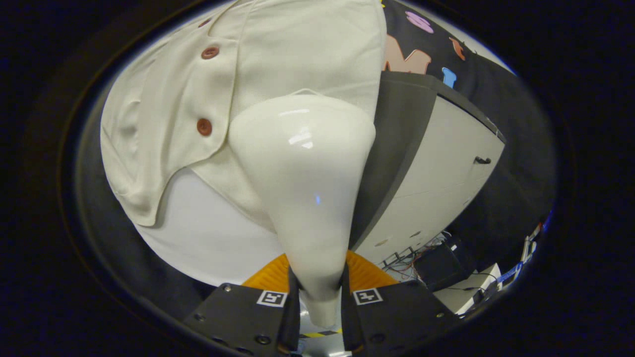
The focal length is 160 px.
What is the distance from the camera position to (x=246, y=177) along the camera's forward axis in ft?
0.434

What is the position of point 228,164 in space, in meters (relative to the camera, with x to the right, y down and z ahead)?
(-0.079, -0.020, 0.122)

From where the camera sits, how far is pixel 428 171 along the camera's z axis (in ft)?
0.584

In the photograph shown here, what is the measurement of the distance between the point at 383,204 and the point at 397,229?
134 millimetres

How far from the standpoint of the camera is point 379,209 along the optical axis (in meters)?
0.211

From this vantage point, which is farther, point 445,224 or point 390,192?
point 445,224

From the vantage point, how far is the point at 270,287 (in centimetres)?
7.6

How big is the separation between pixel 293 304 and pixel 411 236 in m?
0.422

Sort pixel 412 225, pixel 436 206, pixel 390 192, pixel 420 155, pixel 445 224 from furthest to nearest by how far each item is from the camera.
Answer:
pixel 445 224 → pixel 412 225 → pixel 436 206 → pixel 390 192 → pixel 420 155

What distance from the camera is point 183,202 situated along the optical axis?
12.6 cm

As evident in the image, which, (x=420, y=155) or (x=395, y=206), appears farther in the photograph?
(x=395, y=206)

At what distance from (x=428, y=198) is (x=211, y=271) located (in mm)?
412

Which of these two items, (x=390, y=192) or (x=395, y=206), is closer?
(x=390, y=192)

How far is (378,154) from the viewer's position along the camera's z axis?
6.70 inches

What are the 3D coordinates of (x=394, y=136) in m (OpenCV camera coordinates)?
(0.074, -0.057, 0.147)

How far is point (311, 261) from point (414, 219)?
0.273m

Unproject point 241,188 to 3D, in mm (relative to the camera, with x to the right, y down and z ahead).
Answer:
(-72, 4, 136)

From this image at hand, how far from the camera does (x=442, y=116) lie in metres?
0.118

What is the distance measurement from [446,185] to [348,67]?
0.855ft

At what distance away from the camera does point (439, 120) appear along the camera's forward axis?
0.397 ft

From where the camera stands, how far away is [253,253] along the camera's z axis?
18.3 cm

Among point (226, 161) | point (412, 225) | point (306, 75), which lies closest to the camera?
point (306, 75)

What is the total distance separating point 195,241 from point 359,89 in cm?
27.6
